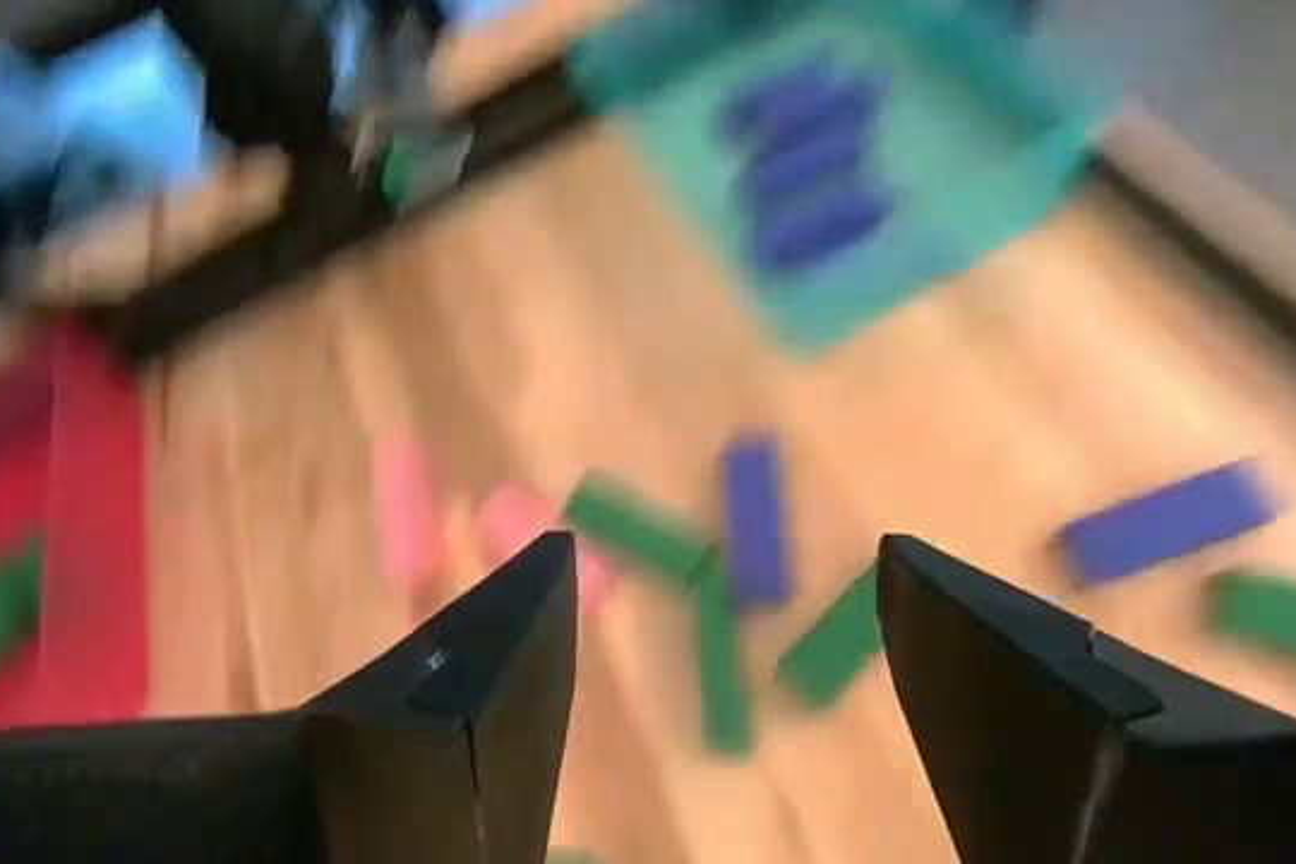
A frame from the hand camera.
**Question:** Making a two-panel strip of the green block located at (836, 649) and the blue block located at (1194, 514) arranged as they are in the photo, which panel goes on the left, the green block located at (836, 649) or the blue block located at (1194, 514)?
**Answer:** the green block

**Question:** In a copy of this image mirrored top-to-bottom, is the green block located at (836, 649) to the left or right of the blue block located at (1194, 514)?
**Answer:** left

